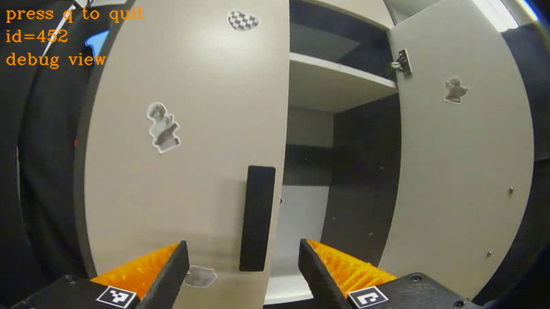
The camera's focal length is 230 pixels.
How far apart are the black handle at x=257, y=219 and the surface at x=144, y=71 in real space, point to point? 22.3 cm
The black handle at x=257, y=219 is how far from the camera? 21.3 cm
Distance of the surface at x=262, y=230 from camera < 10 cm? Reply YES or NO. NO
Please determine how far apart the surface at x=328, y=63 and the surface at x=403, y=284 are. 31.2 cm
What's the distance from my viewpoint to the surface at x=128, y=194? 20.0 cm
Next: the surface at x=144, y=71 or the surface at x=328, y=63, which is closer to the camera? The surface at x=144, y=71
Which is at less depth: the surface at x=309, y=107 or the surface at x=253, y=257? The surface at x=253, y=257
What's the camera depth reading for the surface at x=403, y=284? 7.1 cm
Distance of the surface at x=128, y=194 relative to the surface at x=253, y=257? 15.7 cm
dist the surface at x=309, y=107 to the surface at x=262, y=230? 40.5 cm
